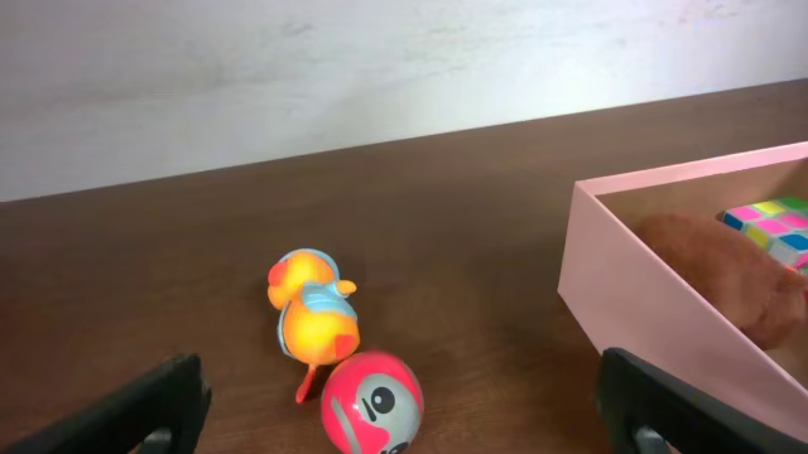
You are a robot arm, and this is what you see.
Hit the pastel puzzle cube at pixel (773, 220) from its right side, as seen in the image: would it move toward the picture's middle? yes
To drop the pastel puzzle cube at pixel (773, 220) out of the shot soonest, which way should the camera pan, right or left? left
